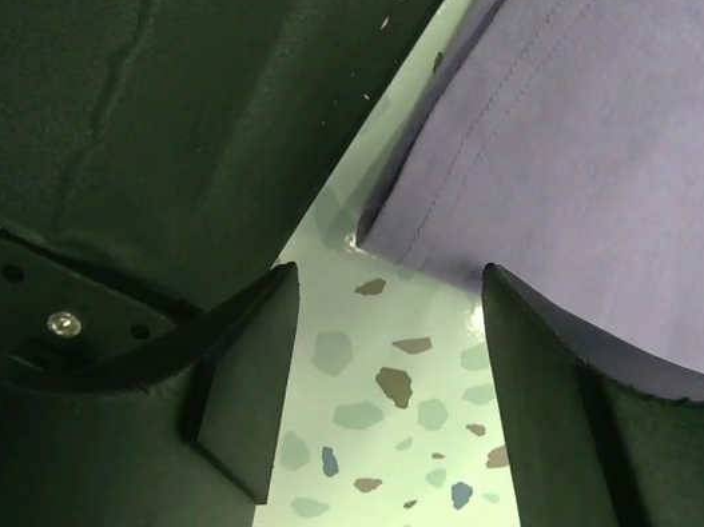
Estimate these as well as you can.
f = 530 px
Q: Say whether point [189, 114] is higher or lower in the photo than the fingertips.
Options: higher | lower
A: higher
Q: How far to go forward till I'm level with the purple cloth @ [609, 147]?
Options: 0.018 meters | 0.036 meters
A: 0.036 meters
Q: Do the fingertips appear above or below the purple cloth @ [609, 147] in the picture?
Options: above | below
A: below
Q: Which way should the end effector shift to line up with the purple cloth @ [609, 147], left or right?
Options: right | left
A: right
